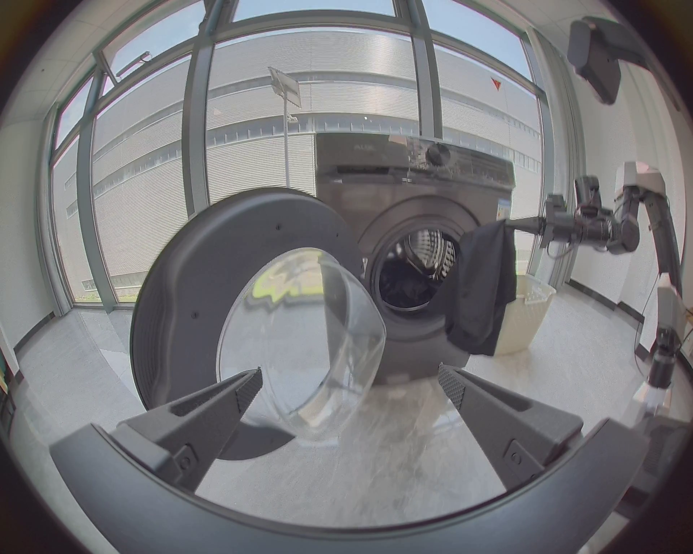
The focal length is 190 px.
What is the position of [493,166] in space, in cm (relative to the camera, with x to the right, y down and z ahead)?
(41.9, -31.5, 39.5)

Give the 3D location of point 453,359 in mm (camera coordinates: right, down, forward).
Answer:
(444, 341, 669)

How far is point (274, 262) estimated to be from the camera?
0.701ft

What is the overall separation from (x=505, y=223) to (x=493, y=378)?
74.6cm

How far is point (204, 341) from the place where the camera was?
0.148 meters

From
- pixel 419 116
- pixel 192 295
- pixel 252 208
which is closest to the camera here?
pixel 192 295

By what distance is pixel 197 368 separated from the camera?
14.2cm

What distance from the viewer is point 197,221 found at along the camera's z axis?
13.9 cm

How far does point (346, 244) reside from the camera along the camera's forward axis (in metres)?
0.351

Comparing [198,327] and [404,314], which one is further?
[404,314]

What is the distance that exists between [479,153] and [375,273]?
17.69 inches

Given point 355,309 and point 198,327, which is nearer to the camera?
point 198,327

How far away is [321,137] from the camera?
0.353m

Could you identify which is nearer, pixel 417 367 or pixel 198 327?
pixel 198 327

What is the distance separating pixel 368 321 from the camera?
340 millimetres

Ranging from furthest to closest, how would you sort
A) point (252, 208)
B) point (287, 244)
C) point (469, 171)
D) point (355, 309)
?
point (469, 171), point (355, 309), point (287, 244), point (252, 208)

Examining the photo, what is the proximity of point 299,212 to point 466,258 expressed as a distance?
0.353 meters

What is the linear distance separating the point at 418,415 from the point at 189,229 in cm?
79.7

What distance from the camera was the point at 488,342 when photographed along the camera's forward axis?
38.8cm

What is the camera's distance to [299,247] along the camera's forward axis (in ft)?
0.803

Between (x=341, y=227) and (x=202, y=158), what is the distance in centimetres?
123.6

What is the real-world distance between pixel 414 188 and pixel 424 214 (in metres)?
0.073

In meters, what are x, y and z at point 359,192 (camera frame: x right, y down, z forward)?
(0.030, -0.197, 0.410)
